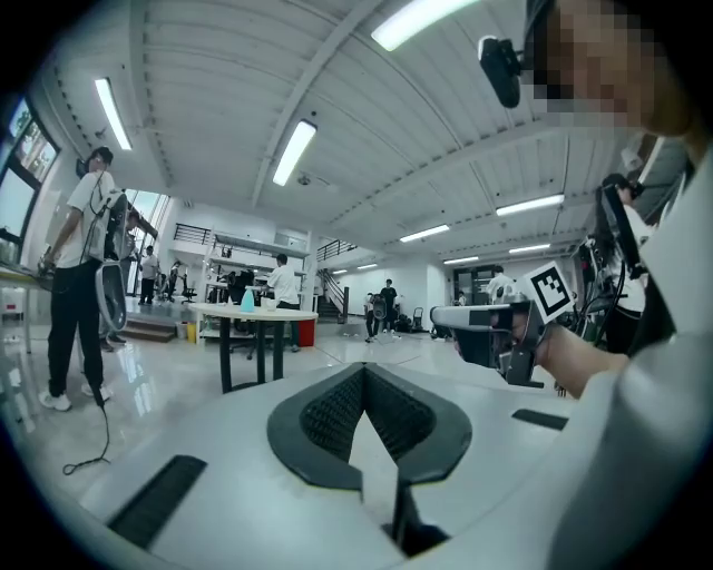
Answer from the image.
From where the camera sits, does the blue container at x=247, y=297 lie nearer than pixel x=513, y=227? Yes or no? yes
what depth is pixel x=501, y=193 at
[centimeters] Somewhere near 226.6 cm.
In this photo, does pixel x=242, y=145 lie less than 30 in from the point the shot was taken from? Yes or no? no
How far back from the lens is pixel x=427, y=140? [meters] Pixel x=427, y=140 sits about 1.674 m away.
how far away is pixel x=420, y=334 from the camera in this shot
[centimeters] Depth: 485.4 cm.
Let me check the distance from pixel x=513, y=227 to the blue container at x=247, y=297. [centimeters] Best guess: 534.0 cm.
